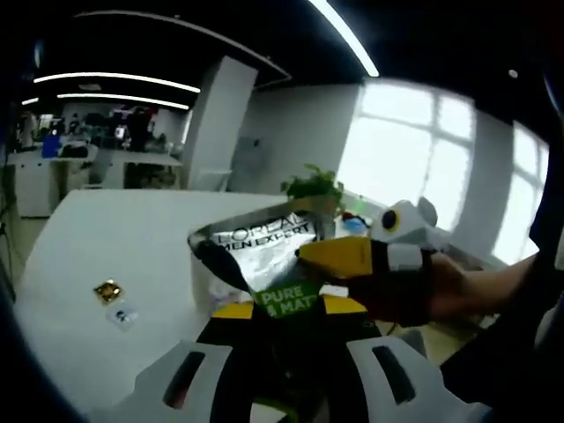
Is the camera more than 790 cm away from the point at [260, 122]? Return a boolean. false
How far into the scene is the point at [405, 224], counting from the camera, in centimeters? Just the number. 17.6
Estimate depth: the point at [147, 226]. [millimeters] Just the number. 547
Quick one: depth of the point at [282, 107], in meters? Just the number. 3.128
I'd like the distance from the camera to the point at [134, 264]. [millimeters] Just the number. 352
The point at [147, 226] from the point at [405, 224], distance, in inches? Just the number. 29.1
